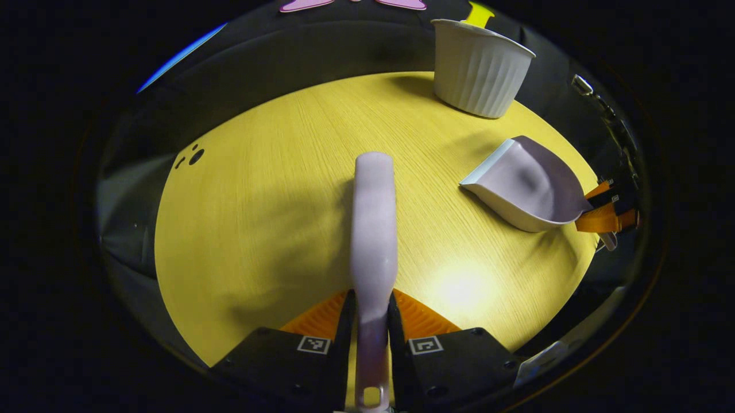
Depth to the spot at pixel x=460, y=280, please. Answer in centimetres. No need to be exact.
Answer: 17 centimetres
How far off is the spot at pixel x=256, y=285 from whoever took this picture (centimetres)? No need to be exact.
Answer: 17 centimetres
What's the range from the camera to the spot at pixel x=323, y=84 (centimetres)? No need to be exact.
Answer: 38 centimetres
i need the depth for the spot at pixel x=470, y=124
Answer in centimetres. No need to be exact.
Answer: 29 centimetres
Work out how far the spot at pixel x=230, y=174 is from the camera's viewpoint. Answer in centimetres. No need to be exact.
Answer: 26 centimetres
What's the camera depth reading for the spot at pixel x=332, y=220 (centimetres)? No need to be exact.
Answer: 21 centimetres
